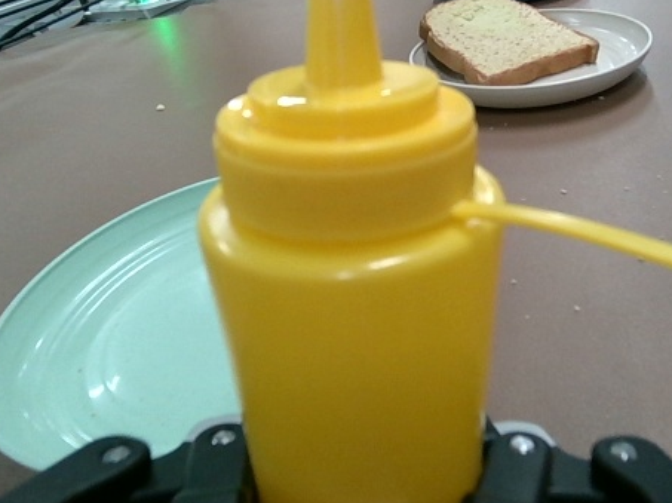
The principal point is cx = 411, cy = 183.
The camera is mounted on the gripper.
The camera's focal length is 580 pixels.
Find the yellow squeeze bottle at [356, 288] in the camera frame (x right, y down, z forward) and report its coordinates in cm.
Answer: -0.7, 1.4, 7.7
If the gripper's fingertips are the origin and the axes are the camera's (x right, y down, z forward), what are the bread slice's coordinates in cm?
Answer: 7.9, -18.2, 32.2
